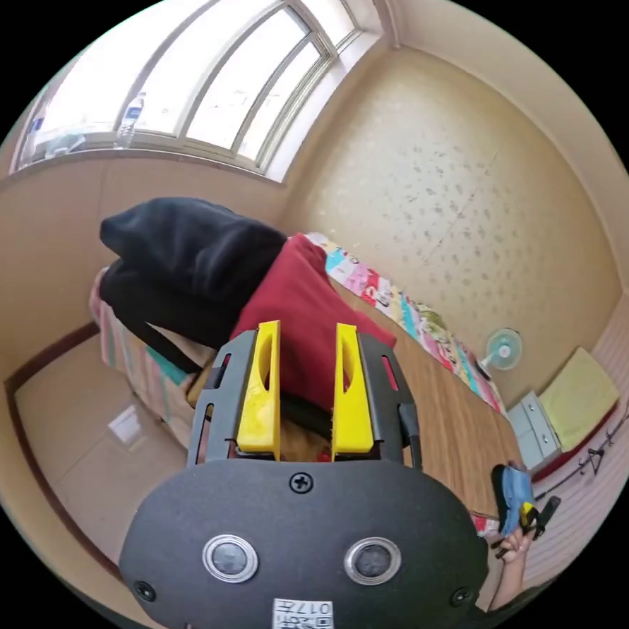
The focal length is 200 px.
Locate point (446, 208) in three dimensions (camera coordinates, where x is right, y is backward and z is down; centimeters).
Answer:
(115.3, -138.9, -94.4)

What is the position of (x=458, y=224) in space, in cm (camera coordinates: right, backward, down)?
(127.2, -139.9, -81.9)

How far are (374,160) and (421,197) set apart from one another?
51.9cm

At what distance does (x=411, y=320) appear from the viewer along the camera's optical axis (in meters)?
1.347

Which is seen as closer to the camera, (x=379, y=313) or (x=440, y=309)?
(x=379, y=313)

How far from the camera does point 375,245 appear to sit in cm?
169.2

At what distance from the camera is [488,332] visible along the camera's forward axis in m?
1.555

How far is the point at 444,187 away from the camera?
4.351ft

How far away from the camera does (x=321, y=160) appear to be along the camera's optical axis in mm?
1537

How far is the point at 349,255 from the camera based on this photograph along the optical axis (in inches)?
68.12

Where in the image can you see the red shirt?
(300, 313)

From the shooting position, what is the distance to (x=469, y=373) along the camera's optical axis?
1241 mm

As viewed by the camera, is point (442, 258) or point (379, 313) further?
point (442, 258)

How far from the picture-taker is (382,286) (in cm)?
154.4

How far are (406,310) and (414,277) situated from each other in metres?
0.434

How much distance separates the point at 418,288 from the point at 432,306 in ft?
0.734

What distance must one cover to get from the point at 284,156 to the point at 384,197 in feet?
2.958
